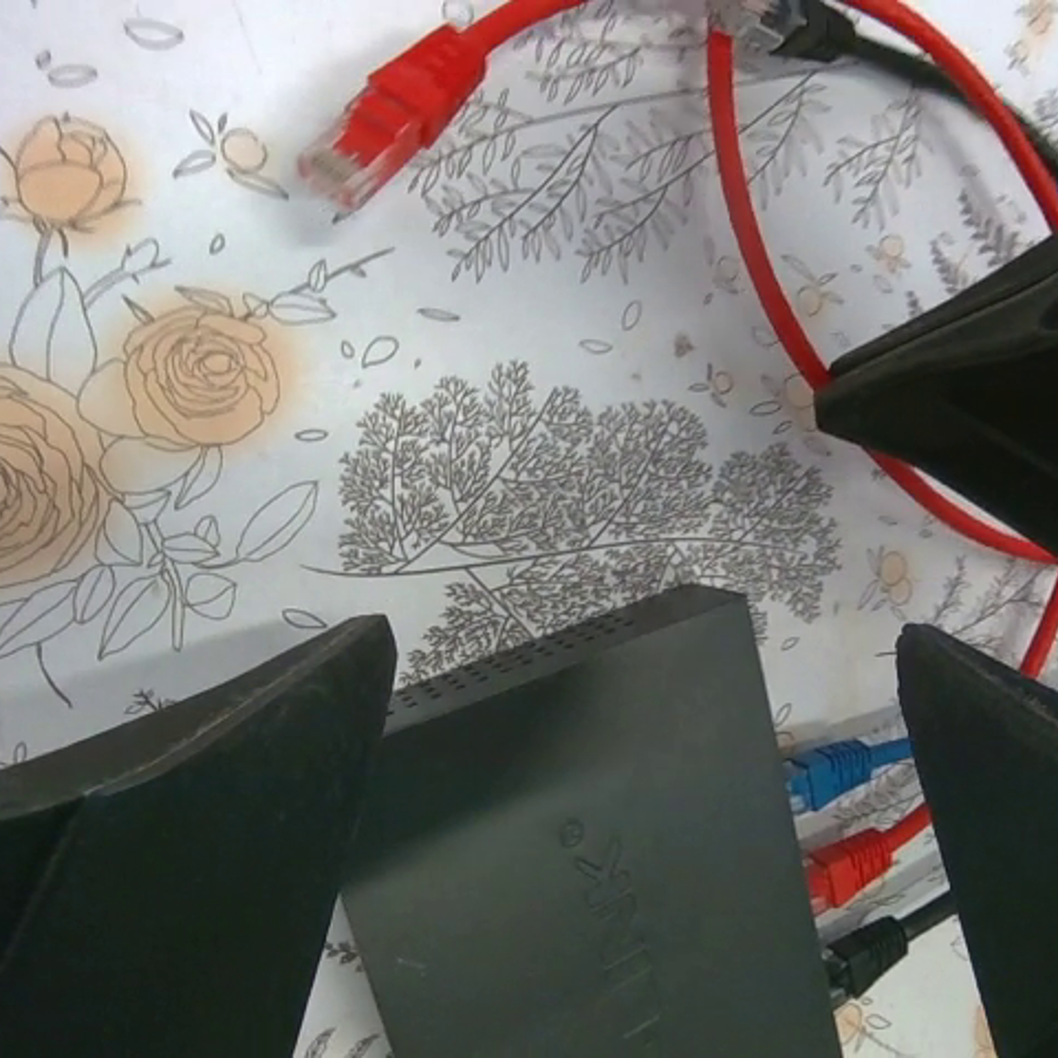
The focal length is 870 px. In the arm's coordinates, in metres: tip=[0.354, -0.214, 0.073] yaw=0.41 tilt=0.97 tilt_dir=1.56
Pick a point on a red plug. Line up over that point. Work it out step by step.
Red plug: pixel (415, 93)
Spot straight below the gripper: (523, 610)
Error right in the picture: about -0.030 m
Error up in the picture: about 0.102 m
Picture right, in the arm's axes = (cos(yaw), sin(yaw)) = (cos(0.41), sin(0.41)) = (0.917, 0.399)
Picture up, in the arm's axes = (-sin(yaw), cos(yaw)) = (-0.399, 0.917)
Move = error right * picture right + error up * picture up = -0.030 * (0.917, 0.399) + 0.102 * (-0.399, 0.917) = (-0.068, 0.082) m
New position = tip + move = (0.354, -0.214) + (-0.068, 0.082) = (0.286, -0.132) m
Distance to move = sqrt((-0.068)^2 + 0.082^2) = 0.107 m
Lined up to begin with (within 0.02 m)? 0.107 >= 0.02, so no
